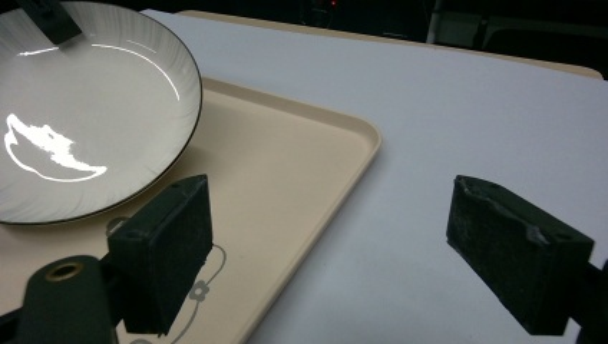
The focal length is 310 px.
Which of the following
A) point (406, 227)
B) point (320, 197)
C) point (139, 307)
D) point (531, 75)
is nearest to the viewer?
point (139, 307)

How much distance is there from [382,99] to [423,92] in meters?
0.05

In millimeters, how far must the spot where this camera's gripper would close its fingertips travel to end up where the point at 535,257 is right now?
63

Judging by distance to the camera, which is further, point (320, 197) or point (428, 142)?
point (428, 142)

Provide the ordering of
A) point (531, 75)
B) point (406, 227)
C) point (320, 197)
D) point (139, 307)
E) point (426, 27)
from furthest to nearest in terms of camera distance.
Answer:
point (426, 27) > point (531, 75) > point (320, 197) > point (406, 227) > point (139, 307)

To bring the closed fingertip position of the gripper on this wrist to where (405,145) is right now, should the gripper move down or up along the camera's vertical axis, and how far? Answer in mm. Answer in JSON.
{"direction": "up", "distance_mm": 29}

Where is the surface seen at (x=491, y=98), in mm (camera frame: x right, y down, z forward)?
(199, -78, 329)

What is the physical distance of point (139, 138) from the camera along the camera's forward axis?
0.24 m

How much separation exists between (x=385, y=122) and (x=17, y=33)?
1.002 ft

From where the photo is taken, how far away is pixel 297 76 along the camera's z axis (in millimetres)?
383

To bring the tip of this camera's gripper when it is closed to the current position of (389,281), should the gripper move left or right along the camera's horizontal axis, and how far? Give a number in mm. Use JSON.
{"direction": "right", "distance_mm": 38}

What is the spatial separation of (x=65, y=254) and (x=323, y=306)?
159mm

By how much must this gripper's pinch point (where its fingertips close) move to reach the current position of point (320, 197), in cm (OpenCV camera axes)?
(0.3, 1.1, 10.8)

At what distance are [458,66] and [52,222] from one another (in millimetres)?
439

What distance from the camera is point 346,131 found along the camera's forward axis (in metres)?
0.28

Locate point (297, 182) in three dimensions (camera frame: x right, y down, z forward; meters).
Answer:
(-0.004, 0.008, 0.232)

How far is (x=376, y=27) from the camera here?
1.23 m

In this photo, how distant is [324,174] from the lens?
239mm

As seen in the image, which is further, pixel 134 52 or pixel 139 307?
pixel 134 52

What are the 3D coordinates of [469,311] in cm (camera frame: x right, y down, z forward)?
(8.4, 7.1, 15.7)

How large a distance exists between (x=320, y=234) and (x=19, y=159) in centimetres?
21.9

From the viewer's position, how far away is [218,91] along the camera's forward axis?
0.34 metres

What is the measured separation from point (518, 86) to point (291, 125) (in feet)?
0.87

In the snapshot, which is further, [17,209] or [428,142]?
[428,142]

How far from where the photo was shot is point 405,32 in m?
1.20

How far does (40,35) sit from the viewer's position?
0.24 m

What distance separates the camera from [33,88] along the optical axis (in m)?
0.24
